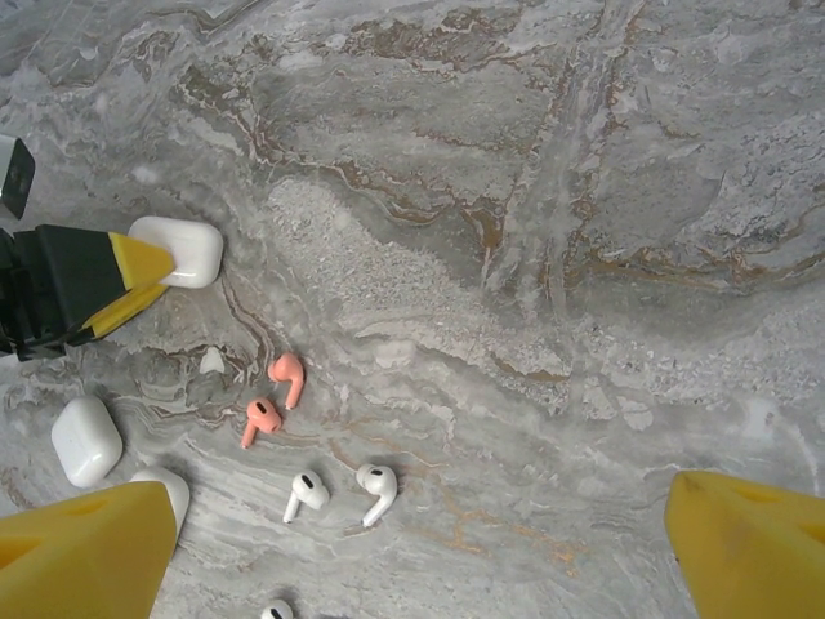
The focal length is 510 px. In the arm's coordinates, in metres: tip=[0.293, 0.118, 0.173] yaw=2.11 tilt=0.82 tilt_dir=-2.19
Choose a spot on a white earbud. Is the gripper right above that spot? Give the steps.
White earbud: at (377, 480)
Going straight down, the gripper lands at: (557, 471)
Gap right in the image ~ -0.087 m
Gap up in the image ~ -0.004 m
Image right, in the arm's axes = (cos(yaw), sin(yaw)) = (cos(2.11), sin(2.11)) = (-0.513, 0.858)
Image up, in the arm's axes = (-sin(yaw), cos(yaw)) = (-0.858, -0.513)
Move = gap right * image right + gap up * image up = -0.087 * (-0.513, 0.858) + (-0.004) * (-0.858, -0.513) = (0.048, -0.073) m
Goal = tip + move = (0.293, 0.118) + (0.048, -0.073) = (0.341, 0.045) m
Length of the move = sqrt(0.048**2 + (-0.073)**2) = 0.087 m
Lined up (within 0.02 m)? 0.087 >= 0.02, so no
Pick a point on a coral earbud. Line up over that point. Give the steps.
Coral earbud: at (288, 368)
Going straight down, the gripper lands at: (557, 471)
Gap right in the image ~ -0.146 m
Gap up in the image ~ 0.057 m
Image right, in the arm's axes = (cos(yaw), sin(yaw)) = (cos(2.11), sin(2.11)) = (-0.513, 0.858)
Image up, in the arm's axes = (-sin(yaw), cos(yaw)) = (-0.858, -0.513)
Move = gap right * image right + gap up * image up = -0.146 * (-0.513, 0.858) + 0.057 * (-0.858, -0.513) = (0.026, -0.155) m
Goal = tip + move = (0.293, 0.118) + (0.026, -0.155) = (0.319, -0.037) m
Length of the move = sqrt(0.026**2 + (-0.155)**2) = 0.157 m
Lined up to begin with (within 0.02 m)? 0.157 >= 0.02, so no
